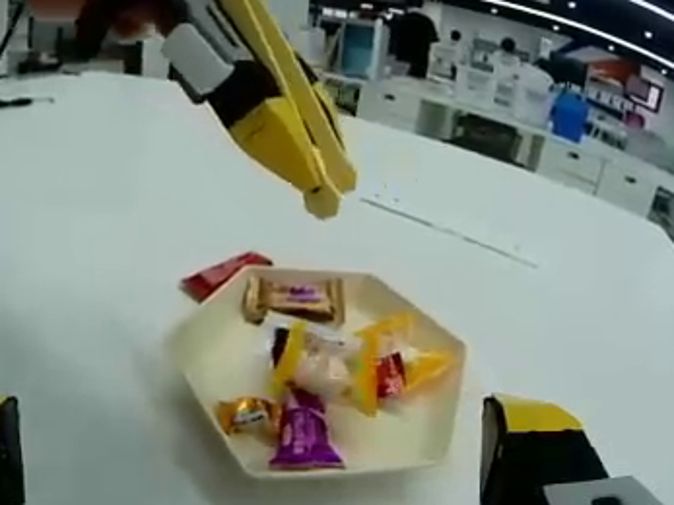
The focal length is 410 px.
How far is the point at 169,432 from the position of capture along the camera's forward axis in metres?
0.22

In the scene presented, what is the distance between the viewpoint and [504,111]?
2290 mm

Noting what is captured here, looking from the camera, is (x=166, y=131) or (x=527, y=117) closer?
(x=166, y=131)

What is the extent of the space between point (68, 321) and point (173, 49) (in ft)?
0.78

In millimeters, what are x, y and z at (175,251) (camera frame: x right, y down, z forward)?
(-165, 0, 400)

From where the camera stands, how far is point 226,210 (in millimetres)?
507

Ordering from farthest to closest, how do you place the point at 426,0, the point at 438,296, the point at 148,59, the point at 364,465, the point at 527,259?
1. the point at 426,0
2. the point at 148,59
3. the point at 527,259
4. the point at 438,296
5. the point at 364,465

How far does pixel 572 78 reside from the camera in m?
4.55

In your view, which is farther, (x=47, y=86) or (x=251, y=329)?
(x=47, y=86)

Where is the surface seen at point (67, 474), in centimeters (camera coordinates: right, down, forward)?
(-14.4, 13.3, 17.0)

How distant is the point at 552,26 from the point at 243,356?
7.11m

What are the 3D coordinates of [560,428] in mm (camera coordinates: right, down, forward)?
(60, 46, 89)

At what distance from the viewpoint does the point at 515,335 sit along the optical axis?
0.39 m

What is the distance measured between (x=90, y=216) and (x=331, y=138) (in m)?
0.36

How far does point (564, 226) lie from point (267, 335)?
646 mm

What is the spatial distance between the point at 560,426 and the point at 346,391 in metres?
0.16

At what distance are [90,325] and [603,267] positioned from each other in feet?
2.33

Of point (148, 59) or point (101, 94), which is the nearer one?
point (101, 94)

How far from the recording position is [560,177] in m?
2.12

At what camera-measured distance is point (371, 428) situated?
0.25m

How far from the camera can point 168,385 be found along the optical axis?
0.25 m

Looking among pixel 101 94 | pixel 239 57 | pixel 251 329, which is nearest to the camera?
pixel 239 57

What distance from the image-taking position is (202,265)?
391 mm
